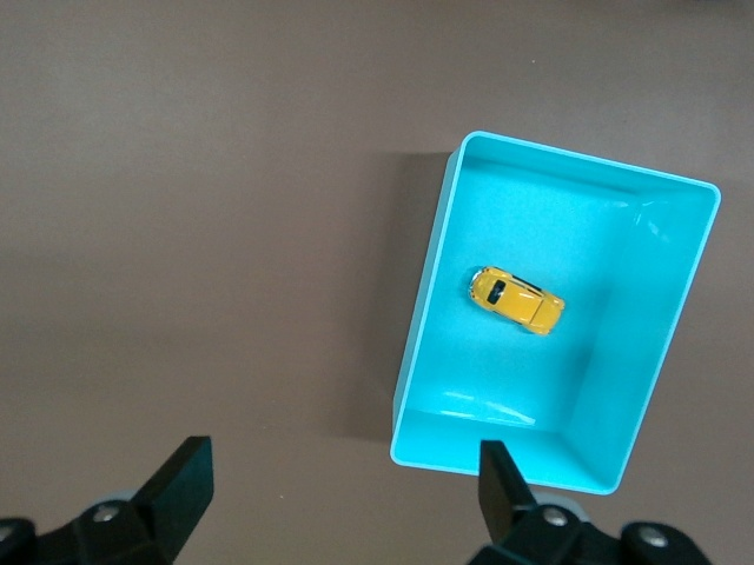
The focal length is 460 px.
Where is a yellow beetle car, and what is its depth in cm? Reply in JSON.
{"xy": [498, 291], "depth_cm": 48.1}
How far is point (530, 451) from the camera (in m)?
0.499
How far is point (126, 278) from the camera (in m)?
0.497
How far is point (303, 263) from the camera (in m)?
0.503
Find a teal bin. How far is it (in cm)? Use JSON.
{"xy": [608, 234], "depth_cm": 50.6}
